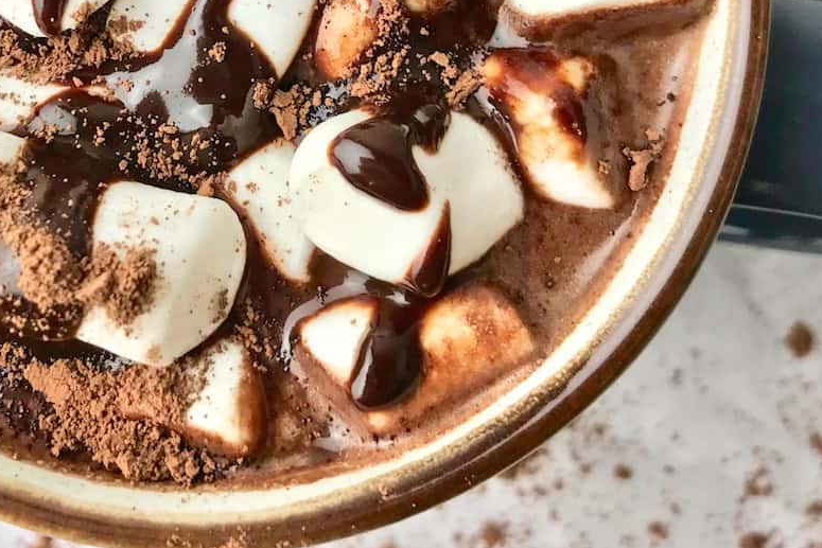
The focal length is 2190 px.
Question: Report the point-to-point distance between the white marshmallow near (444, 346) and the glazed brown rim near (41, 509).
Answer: approx 3.7 centimetres

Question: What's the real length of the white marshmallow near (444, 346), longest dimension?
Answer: My estimate is 2.0 centimetres.

